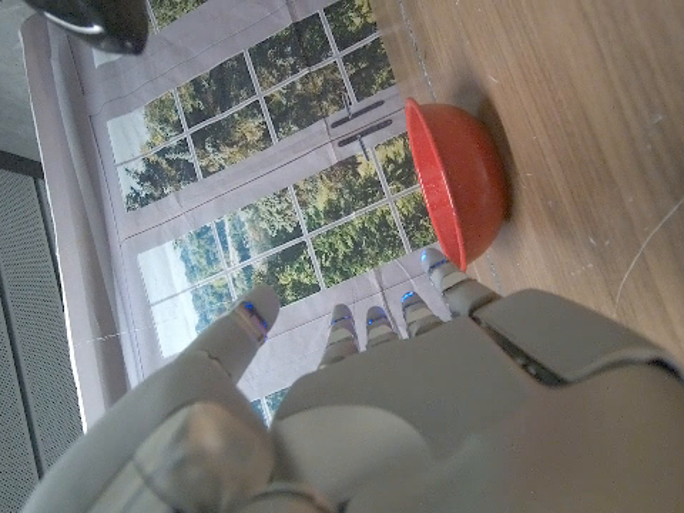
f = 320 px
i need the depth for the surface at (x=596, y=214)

~15.3 cm

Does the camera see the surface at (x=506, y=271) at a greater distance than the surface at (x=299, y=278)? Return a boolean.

False

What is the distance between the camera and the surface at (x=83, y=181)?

~84.2 cm

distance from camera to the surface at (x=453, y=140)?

~23.4 cm

